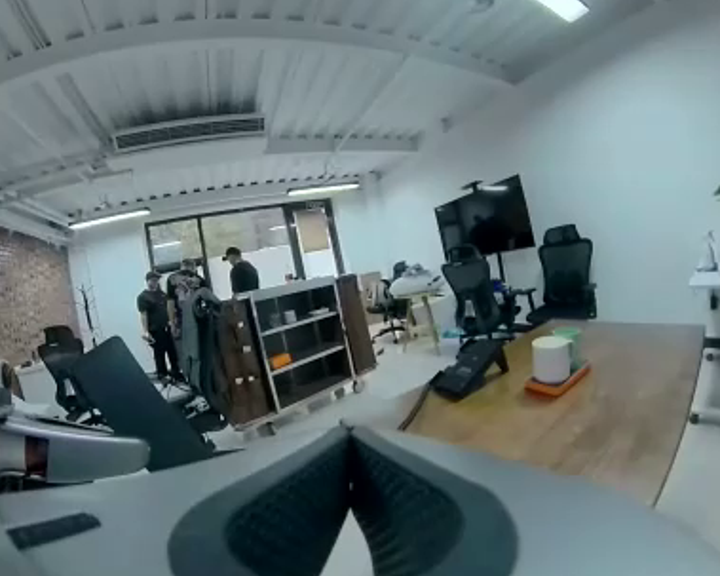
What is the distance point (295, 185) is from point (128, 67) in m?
3.237

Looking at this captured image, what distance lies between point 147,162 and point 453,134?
11.037 ft

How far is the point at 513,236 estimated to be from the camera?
2.501m

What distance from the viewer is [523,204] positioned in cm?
232.9

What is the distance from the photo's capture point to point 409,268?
3.139m

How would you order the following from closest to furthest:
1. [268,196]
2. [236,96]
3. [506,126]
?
[236,96]
[506,126]
[268,196]

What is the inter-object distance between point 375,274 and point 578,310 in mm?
3314

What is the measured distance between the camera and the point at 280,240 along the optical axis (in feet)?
15.441

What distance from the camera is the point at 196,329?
1382 millimetres

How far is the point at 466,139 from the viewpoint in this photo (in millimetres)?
3035

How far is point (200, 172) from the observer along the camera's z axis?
10.984 feet

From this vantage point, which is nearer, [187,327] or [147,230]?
[187,327]

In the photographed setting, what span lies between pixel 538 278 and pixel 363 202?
318.4 cm

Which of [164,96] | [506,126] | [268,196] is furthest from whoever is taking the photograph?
[268,196]

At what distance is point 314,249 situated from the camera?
4.694m

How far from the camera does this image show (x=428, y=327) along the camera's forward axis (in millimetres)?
3579

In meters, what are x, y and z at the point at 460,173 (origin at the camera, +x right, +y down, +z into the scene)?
(1.220, -1.372, 3.225)

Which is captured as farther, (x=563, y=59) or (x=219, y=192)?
(x=219, y=192)

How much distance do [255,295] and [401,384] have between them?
1429 millimetres

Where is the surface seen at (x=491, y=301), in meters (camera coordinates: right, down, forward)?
(1.092, 0.109, 2.267)

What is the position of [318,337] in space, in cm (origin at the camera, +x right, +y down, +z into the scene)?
(-37.8, 45.1, 254.7)

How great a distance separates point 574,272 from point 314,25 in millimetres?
2711
